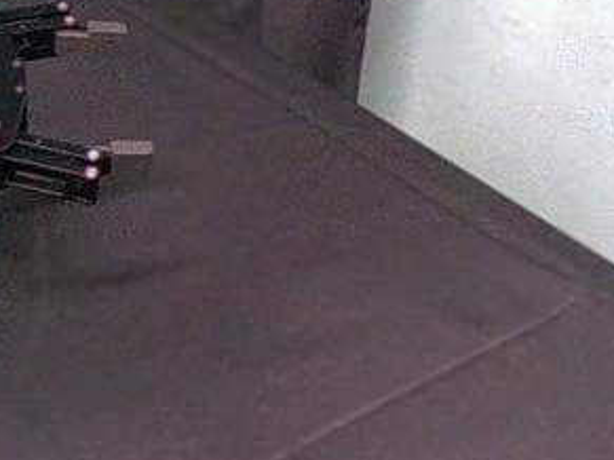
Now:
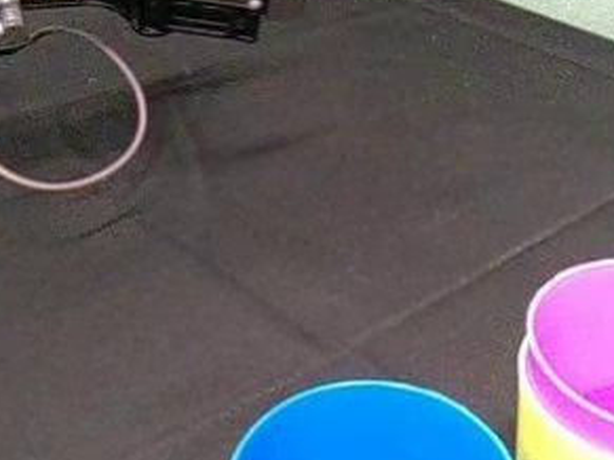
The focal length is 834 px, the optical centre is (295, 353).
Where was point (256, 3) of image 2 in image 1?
[93, 172]
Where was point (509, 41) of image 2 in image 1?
[389, 175]
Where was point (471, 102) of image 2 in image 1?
[335, 244]
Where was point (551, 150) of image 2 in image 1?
[399, 310]
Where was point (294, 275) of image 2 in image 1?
[113, 434]
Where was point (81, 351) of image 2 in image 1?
out of view
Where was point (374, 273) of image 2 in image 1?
[192, 438]
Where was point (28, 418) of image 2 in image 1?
out of view
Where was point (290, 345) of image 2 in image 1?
out of view
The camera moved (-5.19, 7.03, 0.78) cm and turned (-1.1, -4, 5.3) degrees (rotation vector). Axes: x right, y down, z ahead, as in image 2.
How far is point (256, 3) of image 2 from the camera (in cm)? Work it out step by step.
Match in image 1: (93, 172)
Lens distortion: small
With the camera's turn undone = (93, 172) rotated by (1.1, 4, -5.3) degrees = (137, 175)
Disparity in y = 175 - 3 = 172 px
Pixels from centre = 175 - 353 = -178 px
Depth = (focal length * move down - pixels from centre * move ahead) / disparity = (834 * 7.03 - (-178) * 0.78) / 172 = (5863.02 - (-138.84)) / 172 = 6001.86 / 172 = 34.9 cm
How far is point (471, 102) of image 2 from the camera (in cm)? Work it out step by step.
Match in image 1: (335, 244)
Lens distortion: small
With the camera's turn undone = (335, 244) rotated by (1.1, 4, -5.3) degrees = (383, 221)
Disparity in y = 221 - 102 = 119 px
Pixels from centre = 221 - 353 = -132 px
Depth = (focal length * move down - pixels from centre * move ahead) / disparity = (834 * 7.03 - (-132) * 0.78) / 119 = (5863.02 - (-102.96)) / 119 = 5965.98 / 119 = 50.1 cm
